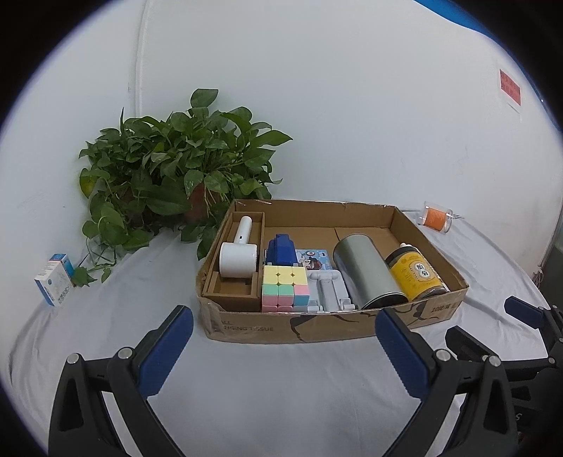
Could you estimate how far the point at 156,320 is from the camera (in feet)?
1.028

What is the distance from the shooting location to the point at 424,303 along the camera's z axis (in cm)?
26.7

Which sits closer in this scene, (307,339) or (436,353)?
(436,353)

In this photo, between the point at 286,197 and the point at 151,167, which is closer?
the point at 151,167

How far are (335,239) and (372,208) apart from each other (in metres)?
0.141

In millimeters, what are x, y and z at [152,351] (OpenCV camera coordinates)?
(-50, 44, 64)

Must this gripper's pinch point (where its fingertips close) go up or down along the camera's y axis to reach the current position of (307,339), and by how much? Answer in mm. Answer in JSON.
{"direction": "down", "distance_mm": 116}

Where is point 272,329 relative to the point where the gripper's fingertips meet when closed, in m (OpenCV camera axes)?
(-0.013, 0.090, 0.147)

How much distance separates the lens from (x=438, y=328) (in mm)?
297

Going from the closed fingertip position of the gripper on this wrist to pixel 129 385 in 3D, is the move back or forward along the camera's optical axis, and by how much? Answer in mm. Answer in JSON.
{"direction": "back", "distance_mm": 85}

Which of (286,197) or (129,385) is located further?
(286,197)

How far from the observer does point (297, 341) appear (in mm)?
298

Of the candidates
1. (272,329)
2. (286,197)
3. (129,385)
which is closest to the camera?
(129,385)

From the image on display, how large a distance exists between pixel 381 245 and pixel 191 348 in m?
0.482

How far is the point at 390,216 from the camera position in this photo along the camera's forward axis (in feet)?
1.845

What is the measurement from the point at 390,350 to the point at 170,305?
37.2 cm

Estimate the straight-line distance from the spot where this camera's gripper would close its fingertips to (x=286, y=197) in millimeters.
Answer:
565

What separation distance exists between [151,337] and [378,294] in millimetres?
306

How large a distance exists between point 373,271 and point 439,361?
0.299 metres

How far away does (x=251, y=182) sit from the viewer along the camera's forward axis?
0.512 m

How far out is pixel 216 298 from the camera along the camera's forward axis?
0.274 meters

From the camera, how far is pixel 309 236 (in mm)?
532

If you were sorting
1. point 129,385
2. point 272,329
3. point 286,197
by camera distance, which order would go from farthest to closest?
point 286,197 > point 272,329 > point 129,385

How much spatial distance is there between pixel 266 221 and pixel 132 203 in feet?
1.109

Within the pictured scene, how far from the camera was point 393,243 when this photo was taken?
522 mm

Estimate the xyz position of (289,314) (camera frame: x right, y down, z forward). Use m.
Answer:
(0.009, 0.098, 0.263)

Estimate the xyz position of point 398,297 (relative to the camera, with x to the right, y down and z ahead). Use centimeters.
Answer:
(18.2, 9.4, 29.5)
